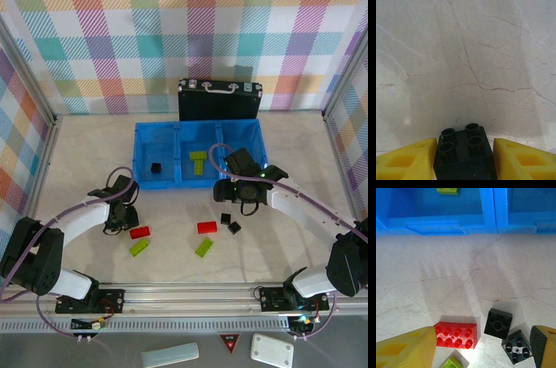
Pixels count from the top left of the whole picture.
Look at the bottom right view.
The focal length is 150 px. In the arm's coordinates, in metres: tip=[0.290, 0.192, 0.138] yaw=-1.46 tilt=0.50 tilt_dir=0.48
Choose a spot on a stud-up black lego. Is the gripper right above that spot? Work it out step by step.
Stud-up black lego: pixel (517, 346)
Going straight down, the gripper lands at: (499, 302)
Gap right in the picture ~ 0.023 m
Gap up in the picture ~ -0.056 m
Picture right, in the arm's axes = (cos(yaw), sin(yaw)) = (cos(-1.46), sin(-1.46)) = (0.111, -0.994)
Picture up, in the arm's axes = (-sin(yaw), cos(yaw)) = (0.994, 0.111)
Move = gap right * picture right + gap up * picture up = 0.023 * (0.111, -0.994) + (-0.056) * (0.994, 0.111) = (-0.053, -0.029) m
Goal = tip + move = (0.290, 0.192) + (-0.053, -0.029) = (0.237, 0.163) m
Distance to move = sqrt((-0.053)**2 + (-0.029)**2) = 0.060 m
Lined up (within 0.02 m)? 0.060 >= 0.02, so no
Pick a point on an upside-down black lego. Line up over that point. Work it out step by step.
Upside-down black lego: pixel (498, 323)
Going straight down, the gripper lands at: (499, 302)
Gap right in the picture ~ -0.001 m
Gap up in the picture ~ -0.024 m
Picture right, in the arm's axes = (cos(yaw), sin(yaw)) = (cos(-1.46), sin(-1.46)) = (0.111, -0.994)
Picture up, in the arm's axes = (-sin(yaw), cos(yaw)) = (0.994, 0.111)
Move = gap right * picture right + gap up * picture up = -0.001 * (0.111, -0.994) + (-0.024) * (0.994, 0.111) = (-0.024, -0.002) m
Goal = tip + move = (0.290, 0.192) + (-0.024, -0.002) = (0.266, 0.190) m
Distance to move = sqrt((-0.024)**2 + (-0.002)**2) = 0.024 m
Lined up to begin with (within 0.02 m)? 0.024 >= 0.02, so no
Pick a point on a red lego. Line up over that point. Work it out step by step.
Red lego: pixel (456, 335)
Going straight down, the gripper lands at: (499, 302)
Gap right in the picture ~ -0.061 m
Gap up in the picture ~ -0.044 m
Picture right, in the arm's axes = (cos(yaw), sin(yaw)) = (cos(-1.46), sin(-1.46)) = (0.111, -0.994)
Picture up, in the arm's axes = (-sin(yaw), cos(yaw)) = (0.994, 0.111)
Move = gap right * picture right + gap up * picture up = -0.061 * (0.111, -0.994) + (-0.044) * (0.994, 0.111) = (-0.051, 0.056) m
Goal = tip + move = (0.290, 0.192) + (-0.051, 0.056) = (0.239, 0.248) m
Distance to move = sqrt((-0.051)**2 + 0.056**2) = 0.076 m
Lined up to begin with (within 0.02 m)? 0.076 >= 0.02, so no
